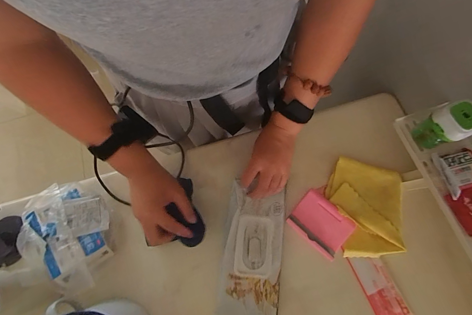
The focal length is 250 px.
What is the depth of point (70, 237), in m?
0.402
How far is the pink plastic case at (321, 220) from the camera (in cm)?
45.0
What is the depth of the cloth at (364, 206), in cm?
45.2
